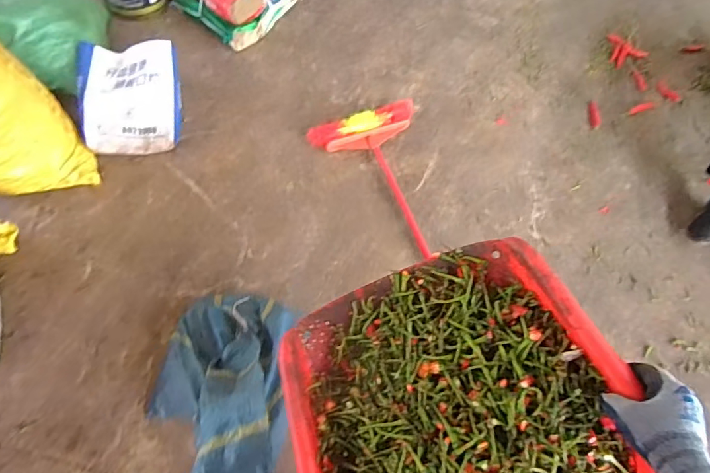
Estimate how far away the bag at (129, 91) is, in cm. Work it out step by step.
Endpoints: (141, 42), (141, 156)
Physical span ≈ 40.7 cm
Apparent span = 156 − 42 = 114 px
Focal length ≈ 460 px
Depth = focal length × physical span ÷ apparent span = 460 × 40.7 ÷ 114 = 164.2 cm
